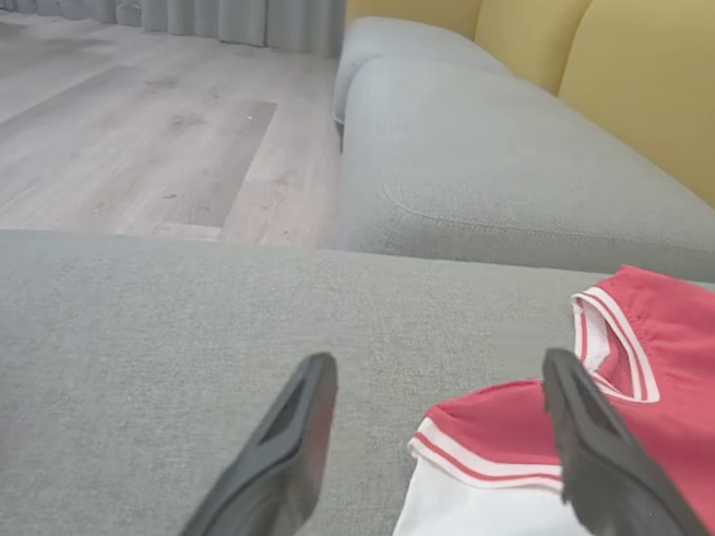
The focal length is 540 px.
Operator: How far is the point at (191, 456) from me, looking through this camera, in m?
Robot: 0.236 metres
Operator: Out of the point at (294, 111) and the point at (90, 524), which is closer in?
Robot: The point at (90, 524)
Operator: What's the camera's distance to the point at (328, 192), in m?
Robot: 1.577 metres
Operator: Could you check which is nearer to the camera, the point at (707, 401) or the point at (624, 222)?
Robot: The point at (707, 401)
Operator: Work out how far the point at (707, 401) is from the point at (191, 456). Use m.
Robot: 0.276 metres
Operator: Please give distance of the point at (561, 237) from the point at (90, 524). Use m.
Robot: 0.577 metres
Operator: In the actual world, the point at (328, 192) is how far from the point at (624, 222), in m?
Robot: 1.017 metres
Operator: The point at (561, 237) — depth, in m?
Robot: 0.641 metres
